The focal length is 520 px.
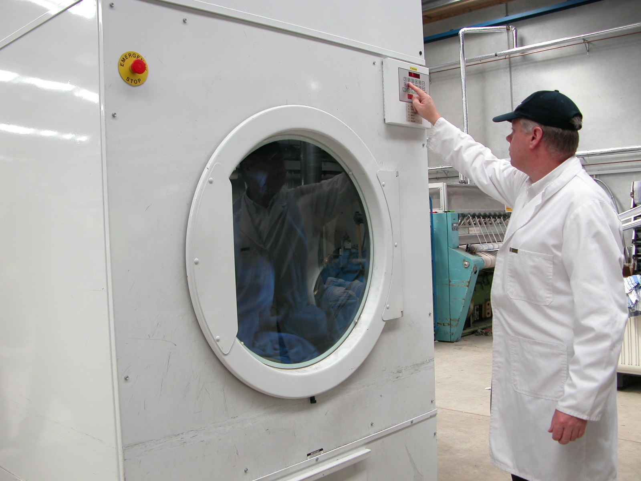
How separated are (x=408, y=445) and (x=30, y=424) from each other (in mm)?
1094

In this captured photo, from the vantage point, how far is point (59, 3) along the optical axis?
1.14 meters

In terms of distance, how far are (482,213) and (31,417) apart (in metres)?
4.66

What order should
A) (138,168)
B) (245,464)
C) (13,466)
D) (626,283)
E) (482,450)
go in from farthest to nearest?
(626,283), (482,450), (13,466), (245,464), (138,168)

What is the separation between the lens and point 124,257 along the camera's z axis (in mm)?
1040

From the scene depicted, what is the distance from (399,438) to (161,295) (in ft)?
3.04

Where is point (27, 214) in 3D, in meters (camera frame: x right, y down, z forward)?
(-0.75, -0.07, 1.33)

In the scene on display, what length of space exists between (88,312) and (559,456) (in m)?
1.25

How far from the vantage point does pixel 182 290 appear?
1128mm

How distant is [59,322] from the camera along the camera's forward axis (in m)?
1.21

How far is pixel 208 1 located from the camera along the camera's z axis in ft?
3.86

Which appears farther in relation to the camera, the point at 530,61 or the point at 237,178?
the point at 530,61

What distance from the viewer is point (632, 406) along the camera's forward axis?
10.3 ft

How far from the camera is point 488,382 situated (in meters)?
3.65

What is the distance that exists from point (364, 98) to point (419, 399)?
3.15 feet

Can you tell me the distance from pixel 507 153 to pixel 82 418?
5.94 metres

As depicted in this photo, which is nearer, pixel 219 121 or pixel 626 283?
pixel 219 121

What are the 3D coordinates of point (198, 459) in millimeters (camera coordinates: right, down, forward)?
(-271, 488, 1160)

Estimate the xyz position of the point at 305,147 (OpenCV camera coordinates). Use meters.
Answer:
(-0.04, -0.26, 1.45)

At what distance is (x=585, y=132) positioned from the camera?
583 centimetres

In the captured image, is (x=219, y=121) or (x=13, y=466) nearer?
(x=219, y=121)

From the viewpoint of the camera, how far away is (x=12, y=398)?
147 cm

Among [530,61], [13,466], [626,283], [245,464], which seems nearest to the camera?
[245,464]
